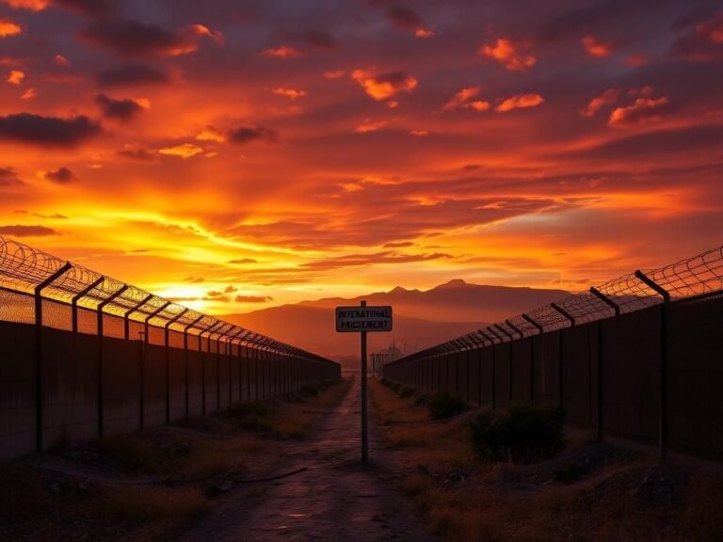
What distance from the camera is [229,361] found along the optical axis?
36875 millimetres

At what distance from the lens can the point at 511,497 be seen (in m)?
12.6

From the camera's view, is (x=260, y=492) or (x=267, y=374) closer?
(x=260, y=492)

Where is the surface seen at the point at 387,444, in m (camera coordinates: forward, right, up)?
(23.42, 0.69, -4.62)

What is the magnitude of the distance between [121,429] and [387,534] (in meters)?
11.1

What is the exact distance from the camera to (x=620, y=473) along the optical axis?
39.4ft

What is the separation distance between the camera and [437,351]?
50406mm

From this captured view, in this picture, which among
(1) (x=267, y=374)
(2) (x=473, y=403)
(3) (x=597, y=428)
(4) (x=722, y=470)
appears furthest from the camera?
(1) (x=267, y=374)

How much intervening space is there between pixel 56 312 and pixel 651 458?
10488 mm

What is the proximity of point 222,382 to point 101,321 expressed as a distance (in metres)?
16.4

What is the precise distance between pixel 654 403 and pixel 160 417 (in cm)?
1476

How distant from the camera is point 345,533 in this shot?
34.5ft

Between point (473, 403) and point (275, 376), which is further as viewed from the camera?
point (275, 376)

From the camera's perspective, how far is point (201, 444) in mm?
21906

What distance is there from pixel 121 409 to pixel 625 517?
1317cm

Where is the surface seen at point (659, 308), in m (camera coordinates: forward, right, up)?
(13.27, 4.49, -0.56)

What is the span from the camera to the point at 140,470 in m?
16.7

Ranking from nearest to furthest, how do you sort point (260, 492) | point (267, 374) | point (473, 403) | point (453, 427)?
1. point (260, 492)
2. point (453, 427)
3. point (473, 403)
4. point (267, 374)

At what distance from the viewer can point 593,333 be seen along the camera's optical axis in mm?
17375

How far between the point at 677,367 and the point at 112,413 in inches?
480

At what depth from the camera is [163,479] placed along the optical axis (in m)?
15.6

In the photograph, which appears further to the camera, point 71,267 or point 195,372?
point 195,372

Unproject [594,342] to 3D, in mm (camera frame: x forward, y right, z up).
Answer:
(17250, 4569, -1394)
